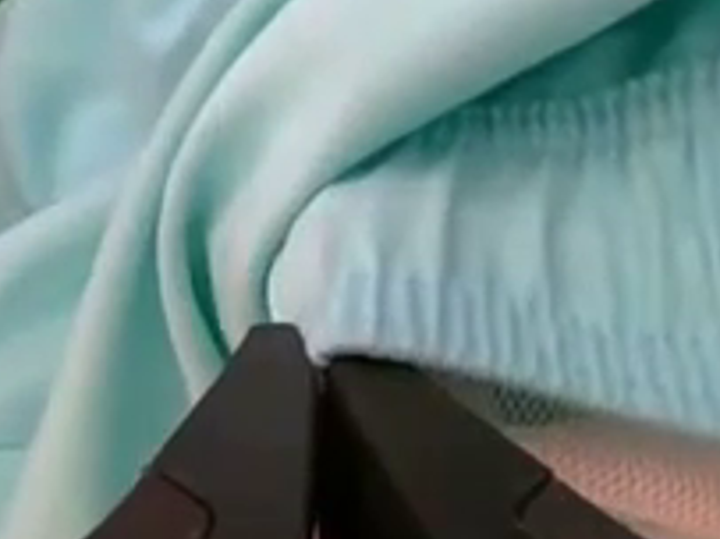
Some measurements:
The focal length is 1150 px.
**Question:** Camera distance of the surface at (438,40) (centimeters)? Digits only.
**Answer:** 12.2

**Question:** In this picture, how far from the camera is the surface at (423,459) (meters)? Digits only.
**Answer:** 0.080

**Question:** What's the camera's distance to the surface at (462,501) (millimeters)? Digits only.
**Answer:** 74

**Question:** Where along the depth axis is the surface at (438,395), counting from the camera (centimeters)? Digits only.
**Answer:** 9.3

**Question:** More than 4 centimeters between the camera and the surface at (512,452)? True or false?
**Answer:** true

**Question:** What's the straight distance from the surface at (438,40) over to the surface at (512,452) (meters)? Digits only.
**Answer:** 0.054

